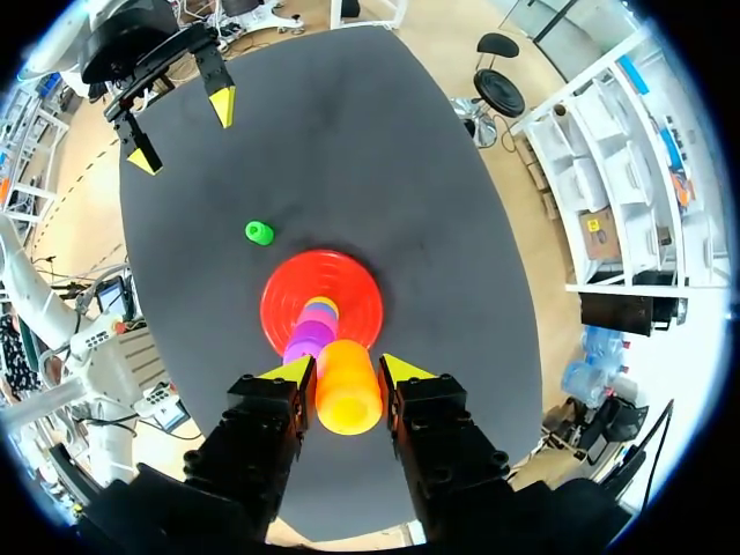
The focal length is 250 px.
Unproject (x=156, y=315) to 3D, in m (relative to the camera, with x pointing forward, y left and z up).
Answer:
(0.318, 0.348, -0.079)

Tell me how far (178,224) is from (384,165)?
0.350 metres

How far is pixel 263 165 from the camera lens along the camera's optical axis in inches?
13.28

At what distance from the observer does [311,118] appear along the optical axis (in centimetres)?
34.5

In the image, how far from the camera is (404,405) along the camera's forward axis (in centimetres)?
7.2

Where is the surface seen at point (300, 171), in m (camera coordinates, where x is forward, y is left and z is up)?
(0.342, 0.084, 0.149)

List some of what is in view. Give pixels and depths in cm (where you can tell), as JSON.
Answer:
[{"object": "purple cylinder", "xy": [309, 343], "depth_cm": 14.8}, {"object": "orange cylinder", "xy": [345, 390]}]

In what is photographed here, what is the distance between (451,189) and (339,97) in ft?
0.822

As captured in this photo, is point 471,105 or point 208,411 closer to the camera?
point 208,411

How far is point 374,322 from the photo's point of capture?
326mm

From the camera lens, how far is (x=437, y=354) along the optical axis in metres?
0.356

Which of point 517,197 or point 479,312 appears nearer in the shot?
point 479,312

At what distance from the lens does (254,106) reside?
33.6 cm

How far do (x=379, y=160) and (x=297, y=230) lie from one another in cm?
16.7

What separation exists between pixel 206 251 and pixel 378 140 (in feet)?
1.062

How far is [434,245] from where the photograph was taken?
357 mm

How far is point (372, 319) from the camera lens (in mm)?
326
